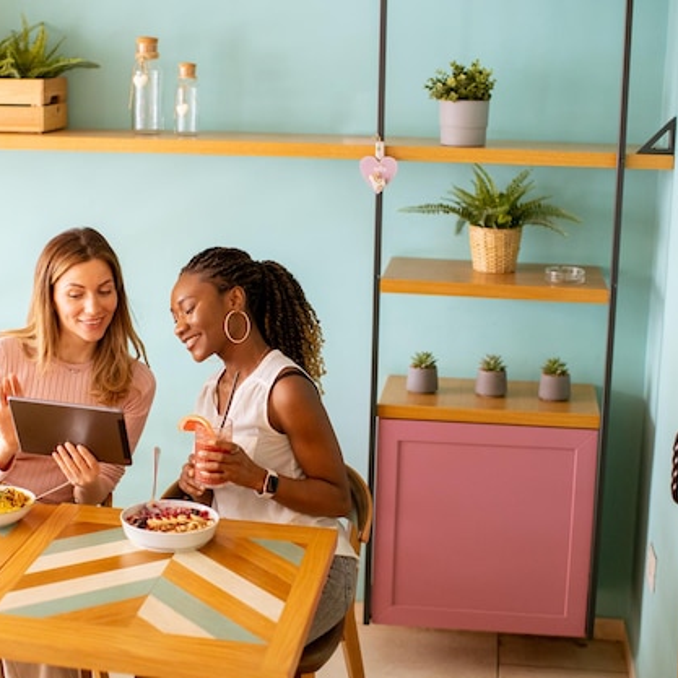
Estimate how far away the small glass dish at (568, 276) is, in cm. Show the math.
Endpoints: (545, 274), (585, 275)
Actual size: about 10.2 cm
Size in the image = sqrt((585 - 545)^2 + (275 - 274)^2) = 40 px
Focal length: about 1340 px
Depth = focal length * actual size / size in the image = 1340 * 10.2 / 40 = 341.7 cm
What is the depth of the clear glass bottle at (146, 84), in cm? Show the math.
Endpoints: (145, 35), (145, 132)
Actual size: about 26.1 cm
Size in the image = 132 - 35 = 97 px
Depth = focal length * actual size / size in the image = 1340 * 26.1 / 97 = 360.6 cm
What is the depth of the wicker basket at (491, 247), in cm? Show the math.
Endpoints: (468, 235), (522, 235)
Actual size: about 13.9 cm
Size in the image = 522 - 468 = 54 px
Depth = focal length * actual size / size in the image = 1340 * 13.9 / 54 = 344.9 cm
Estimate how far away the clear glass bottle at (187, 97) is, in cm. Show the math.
Endpoints: (186, 61), (185, 133)
Actual size: about 19.3 cm
Size in the image = sqrt((186 - 185)^2 + (133 - 61)^2) = 72 px
Depth = focal length * actual size / size in the image = 1340 * 19.3 / 72 = 359.2 cm
